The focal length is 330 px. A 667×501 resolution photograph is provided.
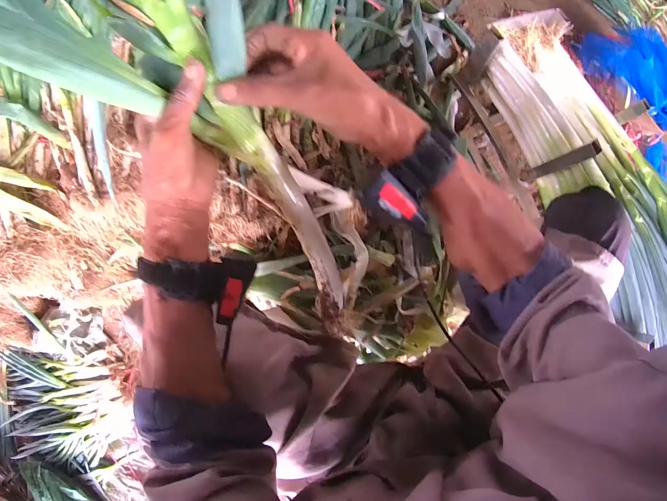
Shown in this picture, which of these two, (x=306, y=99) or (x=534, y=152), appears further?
(x=534, y=152)

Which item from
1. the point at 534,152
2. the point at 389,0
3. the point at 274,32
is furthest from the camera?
the point at 389,0

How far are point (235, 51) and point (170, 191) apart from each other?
127mm

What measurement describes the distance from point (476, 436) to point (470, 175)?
0.30 meters

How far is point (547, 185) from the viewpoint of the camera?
0.58 metres

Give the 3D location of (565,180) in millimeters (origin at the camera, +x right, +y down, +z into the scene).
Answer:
(471, -127, 514)

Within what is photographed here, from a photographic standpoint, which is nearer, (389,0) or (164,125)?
(164,125)

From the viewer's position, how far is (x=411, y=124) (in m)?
0.24

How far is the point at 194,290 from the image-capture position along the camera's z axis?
0.27 metres

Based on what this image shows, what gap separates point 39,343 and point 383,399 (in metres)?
1.01

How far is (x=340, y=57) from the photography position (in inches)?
8.77

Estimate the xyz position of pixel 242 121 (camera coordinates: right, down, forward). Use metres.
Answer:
(-0.074, -0.108, 0.247)

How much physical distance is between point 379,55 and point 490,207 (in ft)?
2.06

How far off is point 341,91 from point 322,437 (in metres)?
0.40

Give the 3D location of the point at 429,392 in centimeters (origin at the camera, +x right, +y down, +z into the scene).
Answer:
(13.8, 19.3, 40.5)

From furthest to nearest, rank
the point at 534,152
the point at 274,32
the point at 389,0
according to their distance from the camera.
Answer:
1. the point at 389,0
2. the point at 534,152
3. the point at 274,32

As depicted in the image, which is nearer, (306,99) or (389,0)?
(306,99)

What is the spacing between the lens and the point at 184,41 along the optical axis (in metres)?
0.20

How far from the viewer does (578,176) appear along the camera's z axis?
1.576 ft

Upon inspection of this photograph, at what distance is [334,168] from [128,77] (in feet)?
1.70

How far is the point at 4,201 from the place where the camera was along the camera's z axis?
1.216 ft

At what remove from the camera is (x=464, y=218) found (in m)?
0.28

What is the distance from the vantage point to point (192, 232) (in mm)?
267
